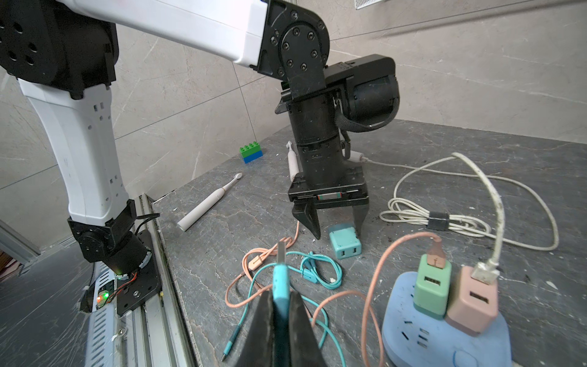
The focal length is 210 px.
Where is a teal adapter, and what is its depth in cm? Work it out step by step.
Position in the image: (345, 242)
Edge pixels: (332, 244), (356, 236)
Apparent span = √((356 − 332)² + (244 − 236)²) = 25 px
Physical span ≈ 4.0 cm
Depth = focal length × physical span ÷ apparent span = 210 × 4.0 ÷ 25 = 33.6 cm
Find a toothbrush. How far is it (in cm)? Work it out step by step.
Position in the image: (211, 200)
Edge pixels: (180, 228), (240, 172)
Apparent span = √((240 − 180)² + (228 − 172)²) = 82 px
Physical span ≈ 20.6 cm
Depth = focal length × physical span ÷ apparent span = 210 × 20.6 ÷ 82 = 52.8 cm
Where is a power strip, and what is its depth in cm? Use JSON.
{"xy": [422, 342], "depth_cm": 20.2}
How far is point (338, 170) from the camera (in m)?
0.257
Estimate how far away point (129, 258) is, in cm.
38.2
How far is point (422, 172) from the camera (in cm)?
42.7
